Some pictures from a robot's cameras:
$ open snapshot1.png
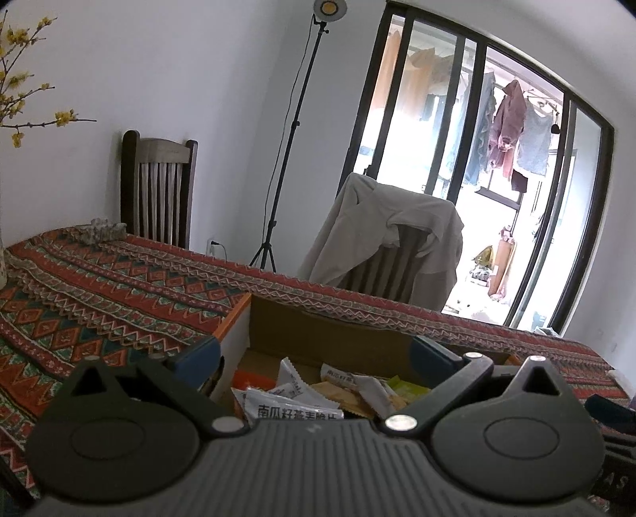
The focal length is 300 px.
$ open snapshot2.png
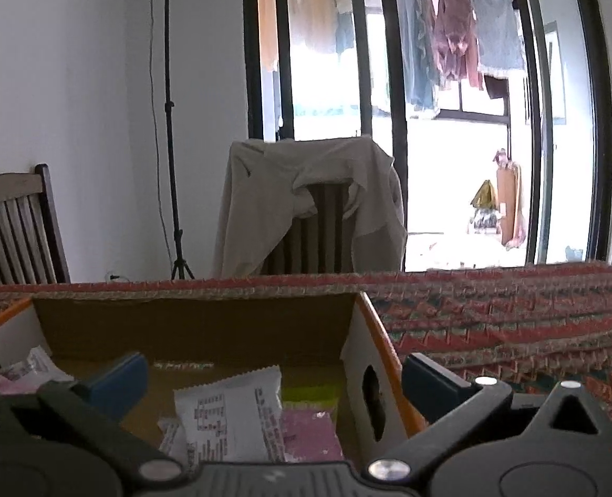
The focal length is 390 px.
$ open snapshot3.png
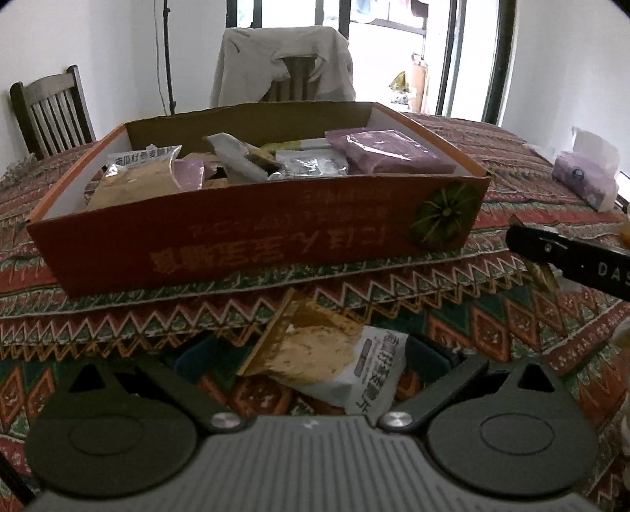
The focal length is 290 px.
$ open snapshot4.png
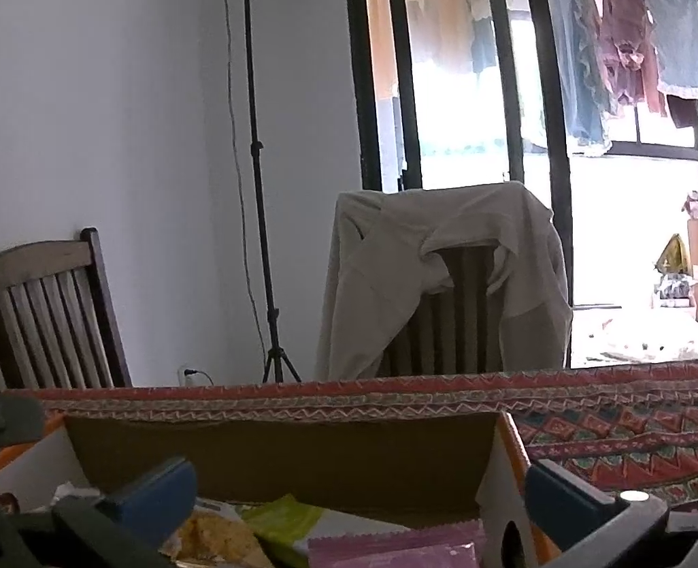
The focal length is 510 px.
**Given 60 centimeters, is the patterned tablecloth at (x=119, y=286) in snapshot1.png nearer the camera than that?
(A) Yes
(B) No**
(A) Yes

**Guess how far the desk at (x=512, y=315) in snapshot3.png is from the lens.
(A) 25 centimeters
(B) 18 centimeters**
(B) 18 centimeters

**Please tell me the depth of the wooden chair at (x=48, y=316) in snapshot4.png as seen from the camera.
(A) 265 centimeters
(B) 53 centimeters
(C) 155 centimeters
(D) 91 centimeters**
(D) 91 centimeters

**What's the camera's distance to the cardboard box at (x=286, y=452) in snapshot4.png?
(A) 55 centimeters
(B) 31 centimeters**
(B) 31 centimeters

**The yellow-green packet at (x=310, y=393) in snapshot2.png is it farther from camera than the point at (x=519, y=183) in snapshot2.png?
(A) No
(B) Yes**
(A) No

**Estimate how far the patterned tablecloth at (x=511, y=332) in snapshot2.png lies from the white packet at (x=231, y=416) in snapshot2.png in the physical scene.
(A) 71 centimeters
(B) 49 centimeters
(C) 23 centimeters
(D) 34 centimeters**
(D) 34 centimeters

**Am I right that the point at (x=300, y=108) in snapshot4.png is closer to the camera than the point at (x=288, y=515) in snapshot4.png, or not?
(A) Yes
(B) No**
(B) No

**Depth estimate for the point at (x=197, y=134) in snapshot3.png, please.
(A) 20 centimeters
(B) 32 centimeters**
(B) 32 centimeters

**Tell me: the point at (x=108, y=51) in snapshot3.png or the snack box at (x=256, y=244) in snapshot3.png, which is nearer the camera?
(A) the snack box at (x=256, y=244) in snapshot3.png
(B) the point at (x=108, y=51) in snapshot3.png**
(A) the snack box at (x=256, y=244) in snapshot3.png

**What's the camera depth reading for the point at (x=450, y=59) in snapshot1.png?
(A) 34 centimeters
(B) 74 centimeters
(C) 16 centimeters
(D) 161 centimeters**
(D) 161 centimeters

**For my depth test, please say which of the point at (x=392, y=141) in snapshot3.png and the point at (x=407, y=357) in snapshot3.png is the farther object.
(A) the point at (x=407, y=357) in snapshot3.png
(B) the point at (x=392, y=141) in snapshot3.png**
(B) the point at (x=392, y=141) in snapshot3.png

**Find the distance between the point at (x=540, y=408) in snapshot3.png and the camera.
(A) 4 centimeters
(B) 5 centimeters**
(B) 5 centimeters

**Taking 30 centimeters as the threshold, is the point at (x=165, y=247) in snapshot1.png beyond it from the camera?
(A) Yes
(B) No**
(A) Yes

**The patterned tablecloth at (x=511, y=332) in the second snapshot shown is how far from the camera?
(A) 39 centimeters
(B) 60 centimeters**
(A) 39 centimeters

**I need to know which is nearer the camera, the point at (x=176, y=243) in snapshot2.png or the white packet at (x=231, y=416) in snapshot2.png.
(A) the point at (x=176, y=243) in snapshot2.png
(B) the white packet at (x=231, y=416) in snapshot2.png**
(B) the white packet at (x=231, y=416) in snapshot2.png

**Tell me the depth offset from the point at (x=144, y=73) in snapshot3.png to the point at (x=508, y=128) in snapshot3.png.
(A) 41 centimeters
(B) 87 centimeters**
(B) 87 centimeters

